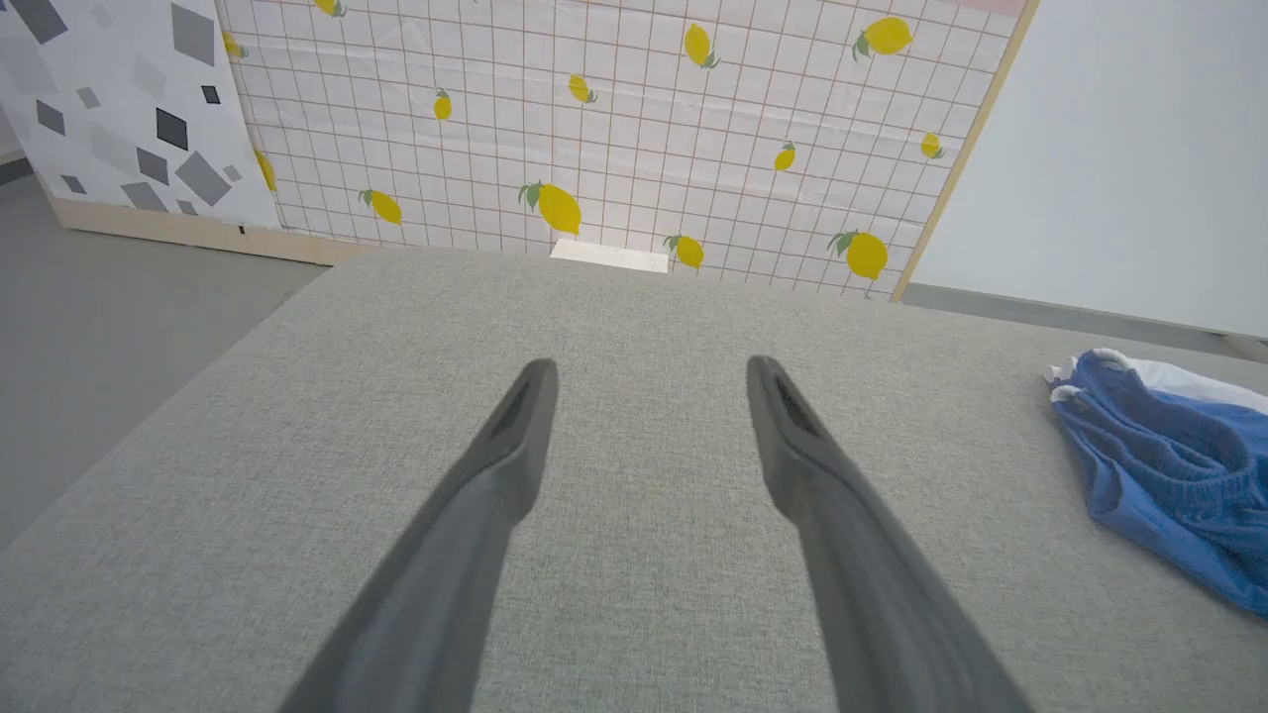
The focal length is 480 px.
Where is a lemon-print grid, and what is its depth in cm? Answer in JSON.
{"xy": [662, 152], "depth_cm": 82.3}
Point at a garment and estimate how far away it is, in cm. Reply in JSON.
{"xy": [1160, 473], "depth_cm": 23.0}
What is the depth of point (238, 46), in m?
0.76
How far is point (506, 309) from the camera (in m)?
0.35
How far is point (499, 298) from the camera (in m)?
0.36
